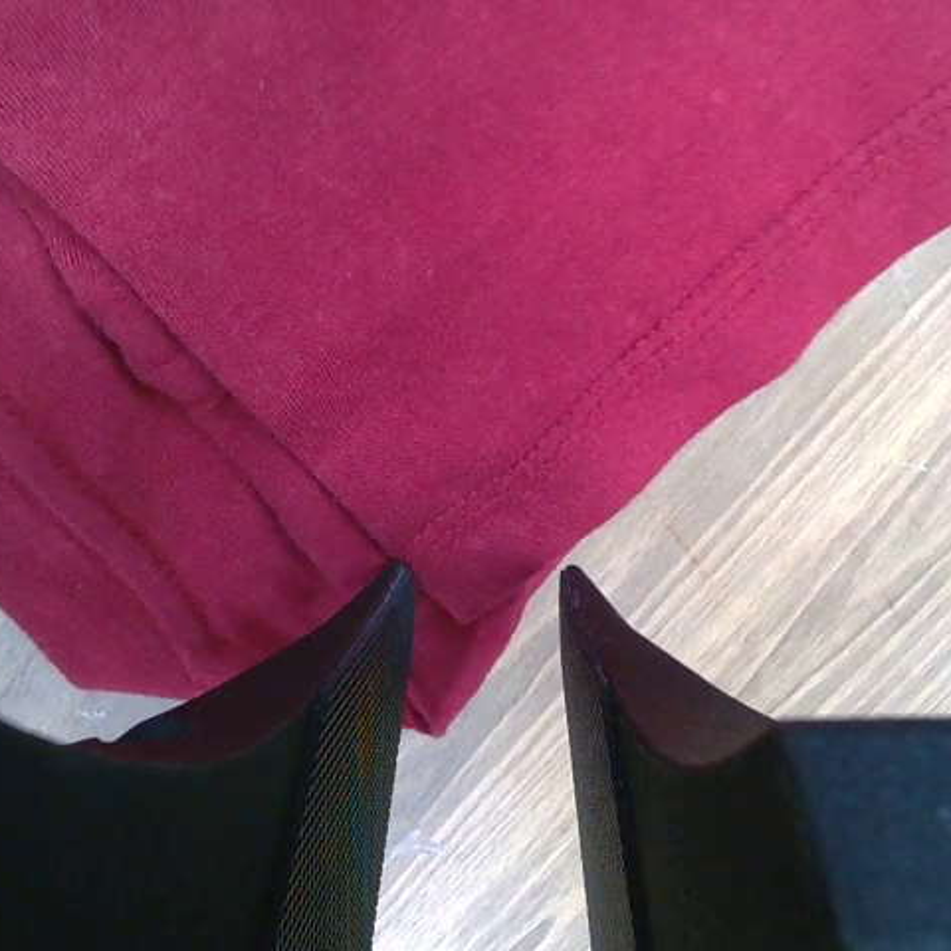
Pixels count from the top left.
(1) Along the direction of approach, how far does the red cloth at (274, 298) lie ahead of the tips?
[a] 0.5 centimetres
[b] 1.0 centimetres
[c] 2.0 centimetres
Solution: [c]
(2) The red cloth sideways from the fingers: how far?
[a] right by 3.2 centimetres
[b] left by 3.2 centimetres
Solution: [b]
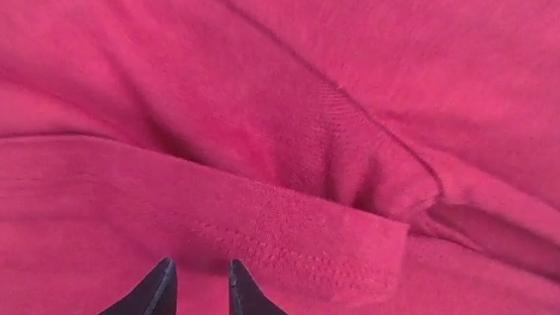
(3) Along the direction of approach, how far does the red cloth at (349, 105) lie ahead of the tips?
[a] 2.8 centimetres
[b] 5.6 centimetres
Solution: [b]
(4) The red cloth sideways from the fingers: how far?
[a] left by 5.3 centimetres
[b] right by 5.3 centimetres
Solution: [b]
